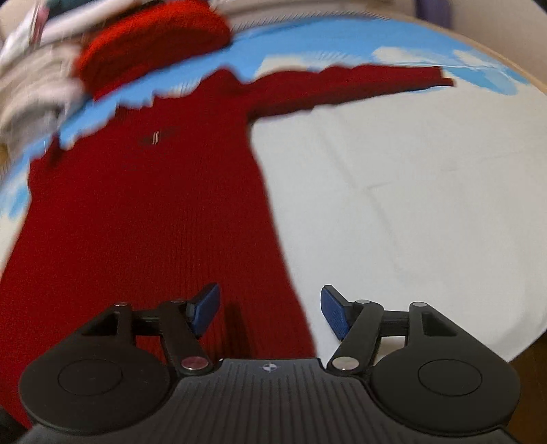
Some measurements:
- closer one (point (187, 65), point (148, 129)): point (148, 129)
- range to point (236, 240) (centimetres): 21.6
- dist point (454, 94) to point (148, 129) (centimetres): 55.5
